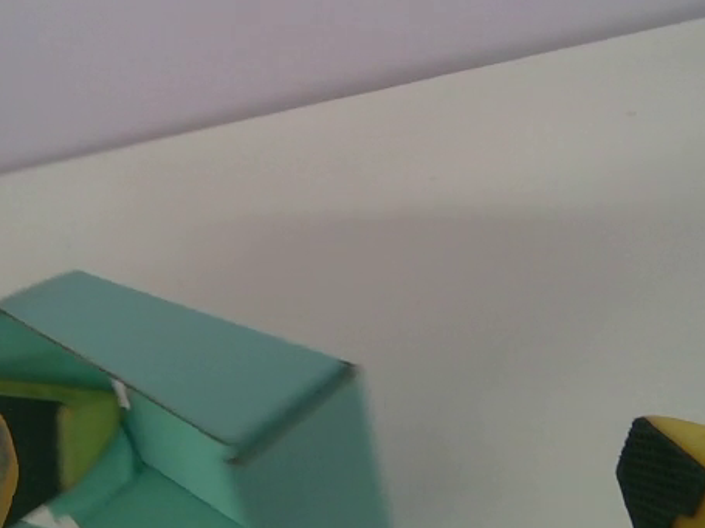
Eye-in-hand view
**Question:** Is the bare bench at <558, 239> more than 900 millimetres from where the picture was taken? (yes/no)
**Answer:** No

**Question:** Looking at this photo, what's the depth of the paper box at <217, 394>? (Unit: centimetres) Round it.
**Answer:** Approximately 16 centimetres

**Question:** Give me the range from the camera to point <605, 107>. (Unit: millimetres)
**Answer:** Approximately 393 millimetres

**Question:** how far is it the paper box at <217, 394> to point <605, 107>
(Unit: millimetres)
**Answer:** Approximately 334 millimetres

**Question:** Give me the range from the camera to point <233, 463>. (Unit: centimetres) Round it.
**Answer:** Approximately 14 centimetres

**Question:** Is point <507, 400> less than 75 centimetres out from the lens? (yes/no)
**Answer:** Yes

